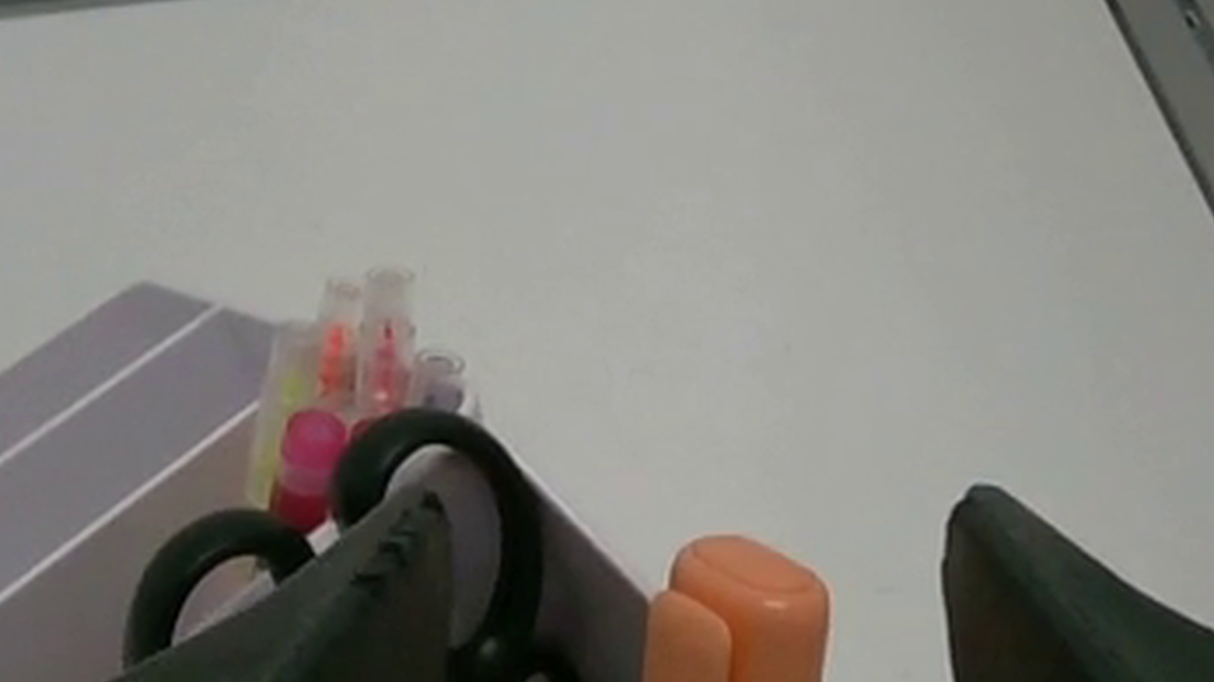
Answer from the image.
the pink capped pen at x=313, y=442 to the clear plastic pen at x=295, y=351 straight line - 2.0 cm
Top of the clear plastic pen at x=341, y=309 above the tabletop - 13.3 cm
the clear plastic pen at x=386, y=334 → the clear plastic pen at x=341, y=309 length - 1.5 cm
